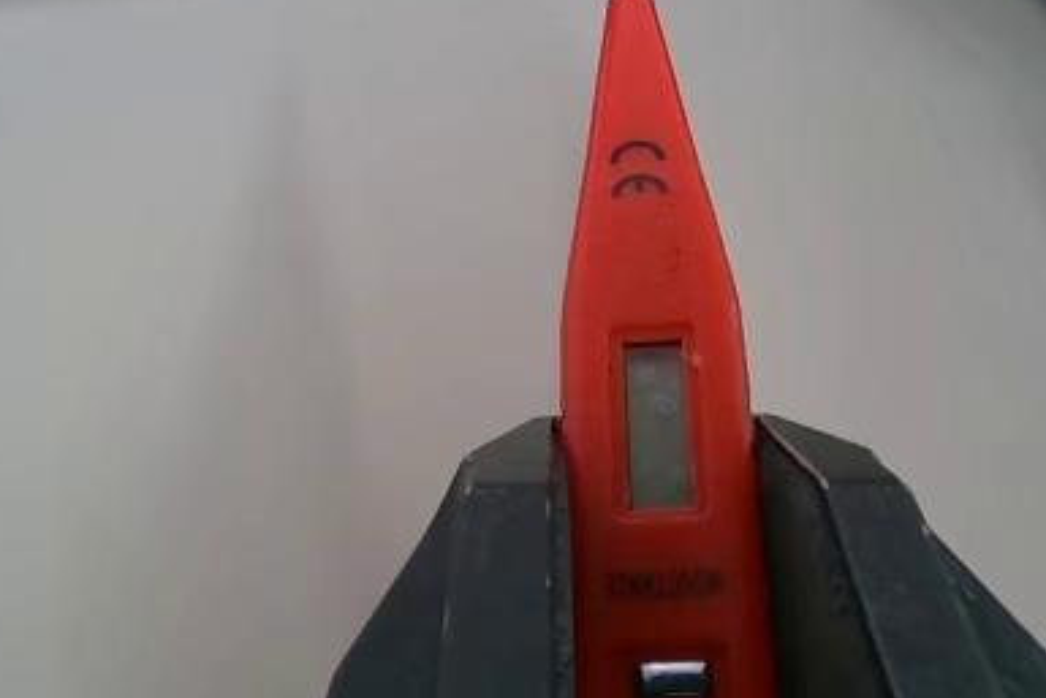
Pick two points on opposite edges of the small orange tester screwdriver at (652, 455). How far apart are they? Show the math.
Physical size ≈ 1.5 cm
Opposite edges: (567, 458), (751, 452)
Size in pixels = √((751 - 567)² + (458 - 452)²) = 184 px
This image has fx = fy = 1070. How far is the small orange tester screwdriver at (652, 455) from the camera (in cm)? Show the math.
Distance = focal length · physical size / size in pixels = 1070 · 1.5 / 184 = 8.7 cm
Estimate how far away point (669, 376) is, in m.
0.09
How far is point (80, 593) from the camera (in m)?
0.13
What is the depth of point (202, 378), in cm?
14.8
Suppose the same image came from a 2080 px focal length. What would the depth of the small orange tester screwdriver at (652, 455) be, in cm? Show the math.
Distance = focal length · physical size / size in pixels = 2080 · 1.5 / 184 = 17.0 cm
